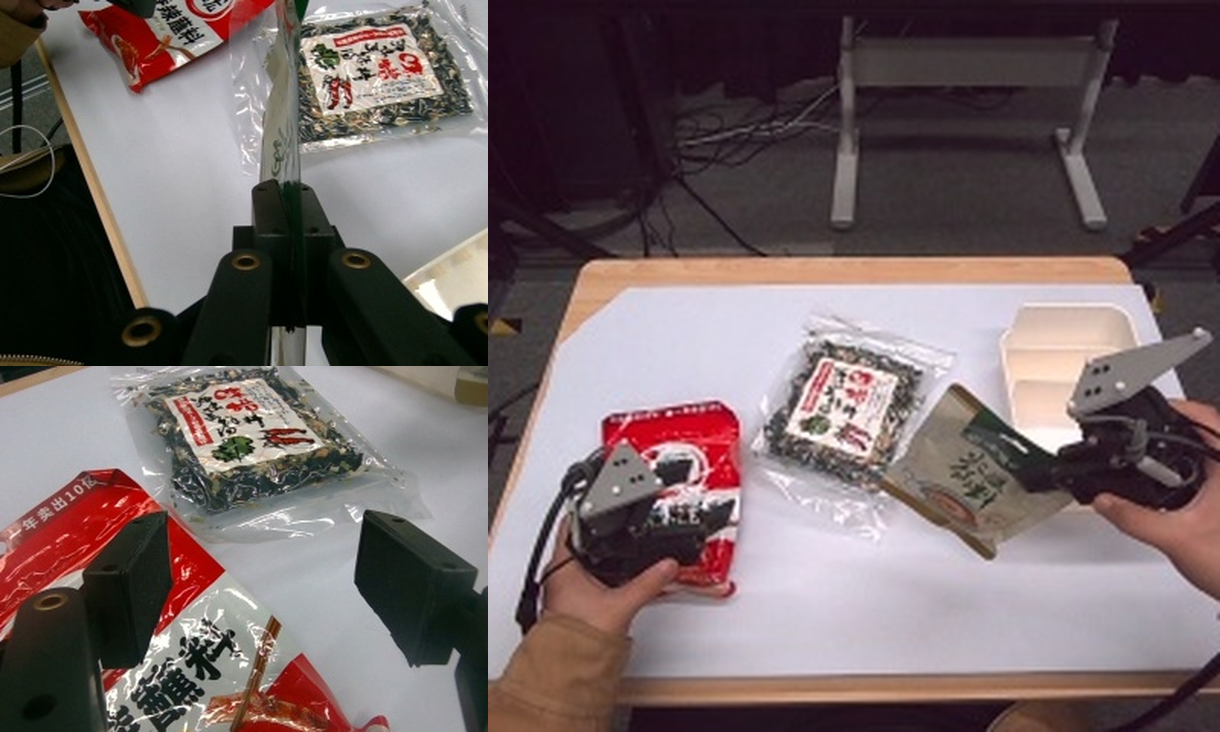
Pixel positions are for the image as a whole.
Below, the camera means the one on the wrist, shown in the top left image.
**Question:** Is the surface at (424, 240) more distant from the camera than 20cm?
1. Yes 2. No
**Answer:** 1

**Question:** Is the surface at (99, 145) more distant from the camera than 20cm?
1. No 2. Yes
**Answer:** 2

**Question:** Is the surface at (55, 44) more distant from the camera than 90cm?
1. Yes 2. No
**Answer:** 2

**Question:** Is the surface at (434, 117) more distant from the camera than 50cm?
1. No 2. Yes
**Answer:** 1

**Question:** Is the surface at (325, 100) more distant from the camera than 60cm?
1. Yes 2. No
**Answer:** 2

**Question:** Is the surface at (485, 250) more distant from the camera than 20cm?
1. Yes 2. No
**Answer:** 1

